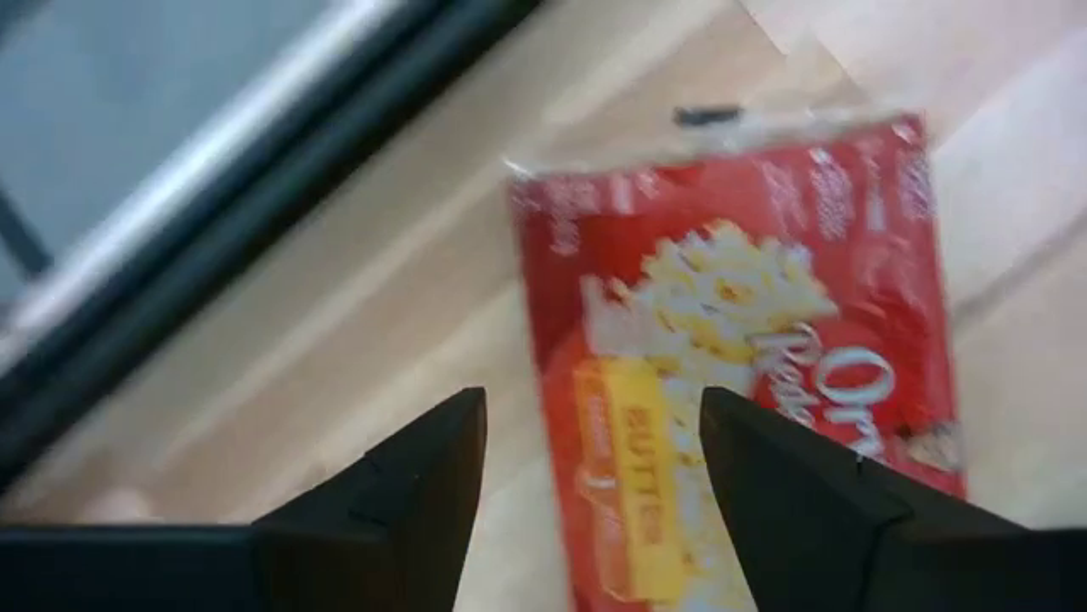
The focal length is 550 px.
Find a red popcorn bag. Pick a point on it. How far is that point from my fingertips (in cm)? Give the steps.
Where the fingertips would meet: at (599, 407), depth ≈ 11.0 cm
Red popcorn bag: at (731, 264), depth ≈ 13.3 cm
Forward = object depth - fingertip depth = 13.3 - 11.0 = 2.3 cm
Right of the fingertips ≈ 3.4 cm
Down from the fingertips ≈ -3.0 cm
Total distance = √(forward² + right² + down²) = √(2.3² + 3.4² + (-3.0)²) = 5.1 cm
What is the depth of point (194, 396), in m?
0.172
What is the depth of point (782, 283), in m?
0.132
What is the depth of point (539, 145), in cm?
15.5
